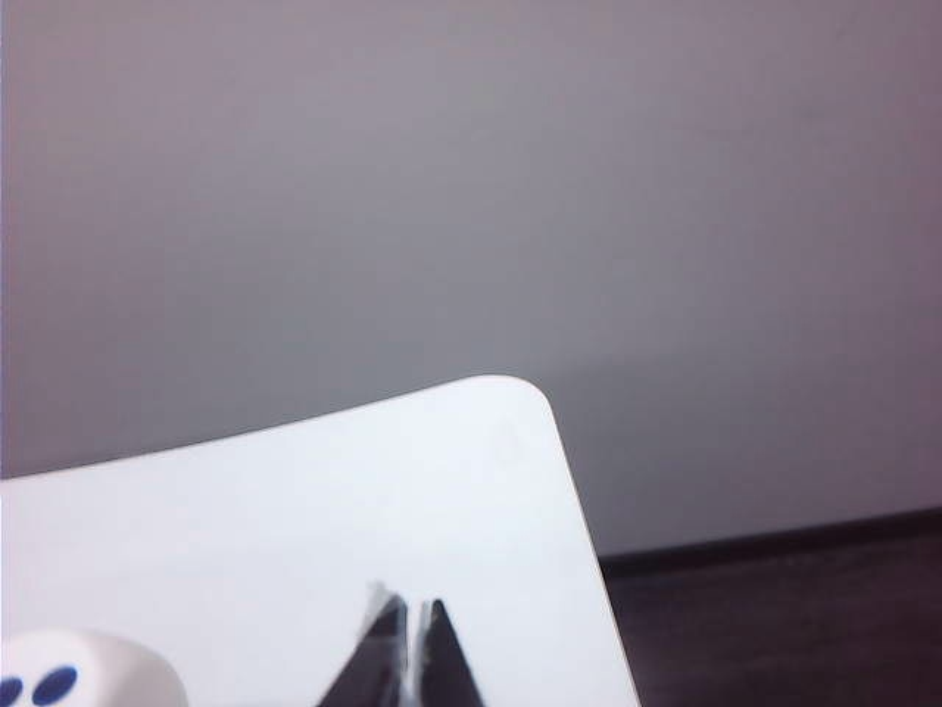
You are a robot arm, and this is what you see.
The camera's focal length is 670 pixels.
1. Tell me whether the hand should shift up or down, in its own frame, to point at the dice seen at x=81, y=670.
down
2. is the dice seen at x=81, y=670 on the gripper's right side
no
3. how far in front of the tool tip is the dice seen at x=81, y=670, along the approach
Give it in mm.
85
